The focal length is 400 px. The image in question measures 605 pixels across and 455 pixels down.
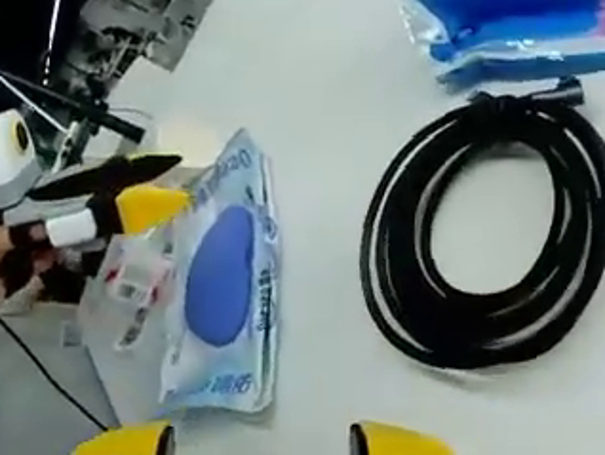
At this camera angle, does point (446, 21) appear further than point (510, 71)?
Yes

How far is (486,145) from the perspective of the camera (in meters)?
0.161

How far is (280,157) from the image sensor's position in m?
0.307

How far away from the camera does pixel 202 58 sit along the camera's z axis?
2.174ft

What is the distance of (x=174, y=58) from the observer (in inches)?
174.96

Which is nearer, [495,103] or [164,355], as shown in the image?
[495,103]

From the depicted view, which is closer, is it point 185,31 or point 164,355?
point 164,355

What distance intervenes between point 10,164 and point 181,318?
18.2 centimetres

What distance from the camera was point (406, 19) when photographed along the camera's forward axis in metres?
0.194

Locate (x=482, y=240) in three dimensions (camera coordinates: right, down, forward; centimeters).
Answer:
(7.4, 0.5, 15.4)

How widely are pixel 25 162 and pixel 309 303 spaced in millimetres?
226

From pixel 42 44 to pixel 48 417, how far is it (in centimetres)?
587.0

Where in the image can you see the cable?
(489, 231)

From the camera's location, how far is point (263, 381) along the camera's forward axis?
0.693 feet

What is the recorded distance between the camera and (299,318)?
0.221m

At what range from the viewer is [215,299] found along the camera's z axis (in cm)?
27.5

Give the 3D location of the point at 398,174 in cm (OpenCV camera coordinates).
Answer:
(4.8, -2.7, 19.6)

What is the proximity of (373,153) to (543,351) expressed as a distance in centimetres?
14.5

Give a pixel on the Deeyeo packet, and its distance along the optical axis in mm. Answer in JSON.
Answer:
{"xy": [223, 278], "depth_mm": 279}
